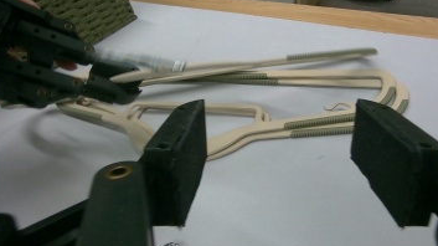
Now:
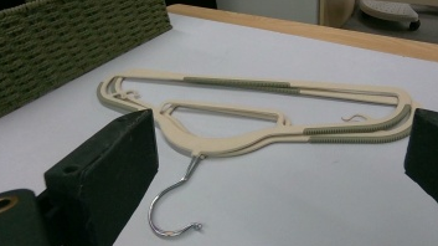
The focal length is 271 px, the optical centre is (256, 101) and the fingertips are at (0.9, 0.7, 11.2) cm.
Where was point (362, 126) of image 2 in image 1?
[346, 114]
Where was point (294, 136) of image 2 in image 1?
[275, 132]
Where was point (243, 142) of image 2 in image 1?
[221, 143]
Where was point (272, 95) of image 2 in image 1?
[249, 87]
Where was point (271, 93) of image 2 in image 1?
[248, 86]
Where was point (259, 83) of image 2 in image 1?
[234, 76]
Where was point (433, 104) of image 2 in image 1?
[419, 84]
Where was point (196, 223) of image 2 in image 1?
[173, 242]
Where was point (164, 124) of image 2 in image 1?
[131, 130]
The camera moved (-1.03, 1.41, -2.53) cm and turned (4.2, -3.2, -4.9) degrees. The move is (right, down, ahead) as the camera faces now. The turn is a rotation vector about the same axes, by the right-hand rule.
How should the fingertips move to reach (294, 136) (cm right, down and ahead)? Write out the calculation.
Match in image 1: (275, 132)
Lens distortion: small
With the camera's turn undone = (275, 132) rotated by (-4.2, 3.2, 4.9) degrees = (287, 155)
Shift in y = 155 - 136 = 19 px
Pixels from centre = 155 - 101 = 54 px
Depth = (focal length × move down - pixels from centre × move ahead) / shift = (271 × 1.41 - 54 × (-2.53)) / 19 = (382.11 - (-136.62)) / 19 = 518.73 / 19 = 27.3 cm
Right of the camera = (x - centre x) × depth / focal length = (294 - 256) × 27.3 / 271 = 3.8 cm
Down from the camera = (y - centre y) × depth / focal length = (136 - 101) × 27.3 / 271 = 3.5 cm
Offset = (right, down, depth) - fingertips = (3.8, 3.5, 27.3) - (0.9, 0.7, 11.2) = (2.9, 2.8, 16.1) cm
Between the fingers? no
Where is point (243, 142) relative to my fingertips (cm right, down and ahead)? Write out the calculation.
Match in image 1: (221, 143)
Lens distortion: small
With the camera's turn undone = (221, 143) rotated by (-4.2, 3.2, 4.9) degrees = (232, 161)
Shift in y = 161 - 142 = 19 px
Pixels from centre = 161 - 101 = 60 px
Depth = (focal length × move down - pixels from centre × move ahead) / shift = (271 × 1.41 - 60 × (-2.53)) / 19 = (382.11 - (-151.8)) / 19 = 533.91 / 19 = 28.1 cm
Right of the camera = (x - centre x) × depth / focal length = (243 - 256) × 28.1 / 271 = -1.3 cm
Down from the camera = (y - centre y) × depth / focal length = (142 - 101) × 28.1 / 271 = 4.3 cm
Offset = (right, down, depth) - fingertips = (-1.3, 4.3, 28.1) - (0.9, 0.7, 11.2) = (-2.2, 3.6, 16.9) cm
Between the fingers? no
